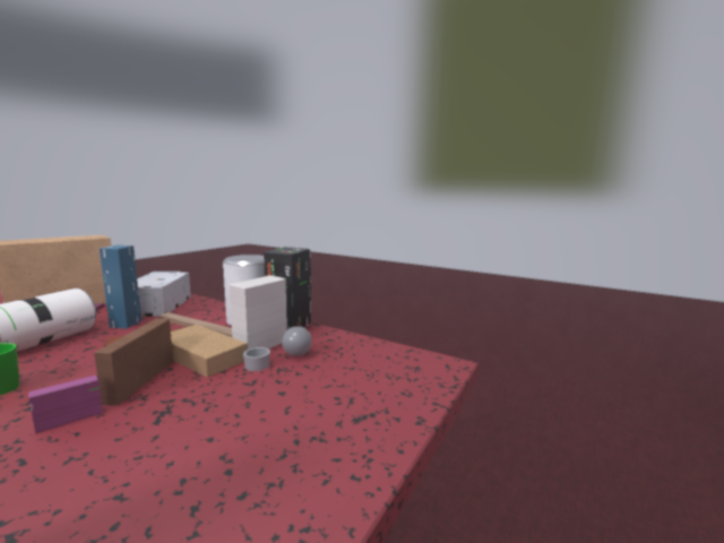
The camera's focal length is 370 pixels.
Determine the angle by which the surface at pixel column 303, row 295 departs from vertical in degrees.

about 0 degrees

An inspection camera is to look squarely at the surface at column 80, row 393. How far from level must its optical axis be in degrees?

about 0 degrees

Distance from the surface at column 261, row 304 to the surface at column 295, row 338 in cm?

about 7cm

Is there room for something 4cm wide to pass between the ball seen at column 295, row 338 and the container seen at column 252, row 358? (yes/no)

no

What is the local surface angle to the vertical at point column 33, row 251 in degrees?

about 0 degrees

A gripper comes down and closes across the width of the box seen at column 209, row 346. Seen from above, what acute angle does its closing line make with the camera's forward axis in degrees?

about 34 degrees

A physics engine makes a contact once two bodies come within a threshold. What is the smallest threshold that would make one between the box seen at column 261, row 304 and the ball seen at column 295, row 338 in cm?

about 3cm

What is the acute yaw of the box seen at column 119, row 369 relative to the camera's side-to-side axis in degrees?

about 86 degrees

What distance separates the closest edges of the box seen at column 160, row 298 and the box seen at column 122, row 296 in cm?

about 2cm

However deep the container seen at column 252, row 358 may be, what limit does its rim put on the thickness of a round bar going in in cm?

about 3cm

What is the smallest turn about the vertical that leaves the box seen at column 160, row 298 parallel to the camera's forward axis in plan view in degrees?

about 5 degrees

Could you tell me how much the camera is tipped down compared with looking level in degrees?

about 12 degrees

